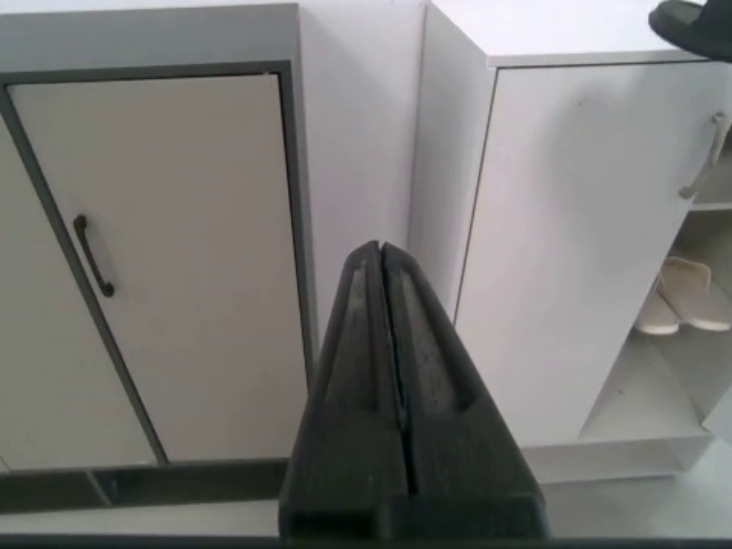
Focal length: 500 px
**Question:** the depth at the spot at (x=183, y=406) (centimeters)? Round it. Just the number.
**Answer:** 53

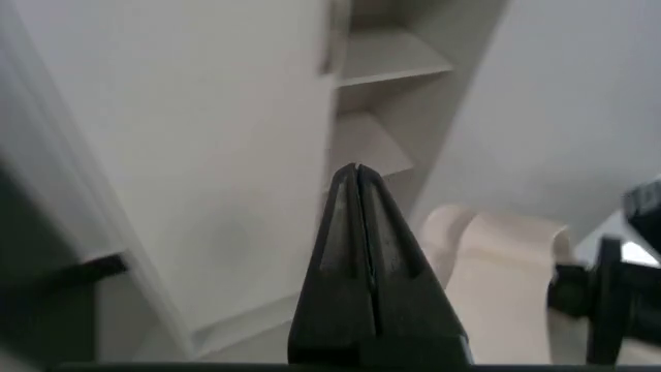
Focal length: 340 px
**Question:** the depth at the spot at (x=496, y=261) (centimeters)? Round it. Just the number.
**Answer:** 32

